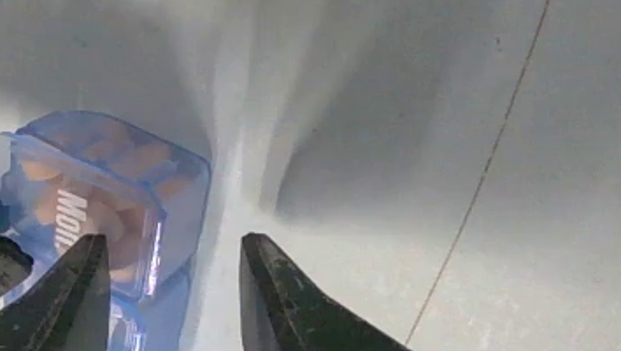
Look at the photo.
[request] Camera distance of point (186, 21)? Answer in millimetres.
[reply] 147 millimetres
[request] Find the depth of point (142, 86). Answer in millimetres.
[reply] 157 millimetres
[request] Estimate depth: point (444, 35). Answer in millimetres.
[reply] 128 millimetres
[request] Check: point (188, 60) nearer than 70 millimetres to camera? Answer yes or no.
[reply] no
